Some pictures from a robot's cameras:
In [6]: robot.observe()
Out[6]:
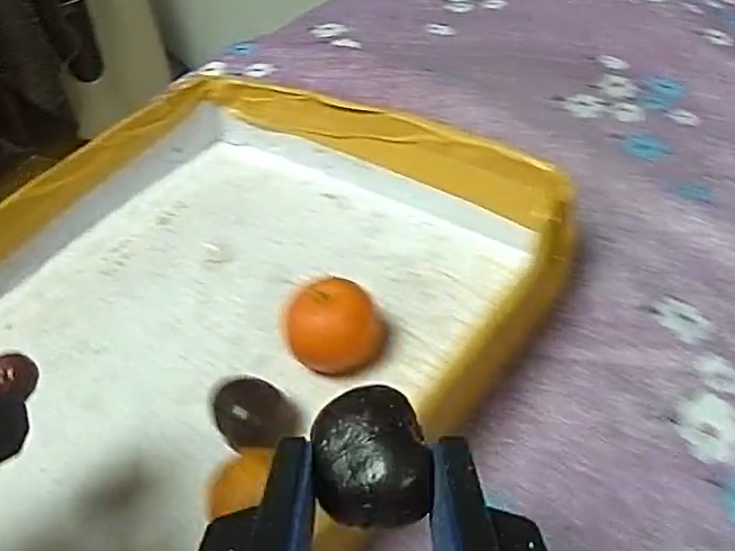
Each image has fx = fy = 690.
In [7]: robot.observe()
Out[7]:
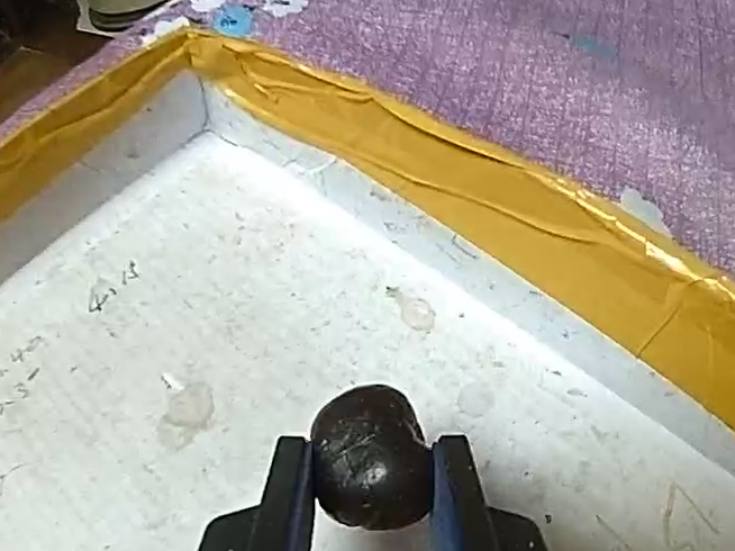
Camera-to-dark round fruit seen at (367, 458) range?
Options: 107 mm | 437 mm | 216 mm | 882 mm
107 mm
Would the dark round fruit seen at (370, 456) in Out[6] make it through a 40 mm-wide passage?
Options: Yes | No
Yes
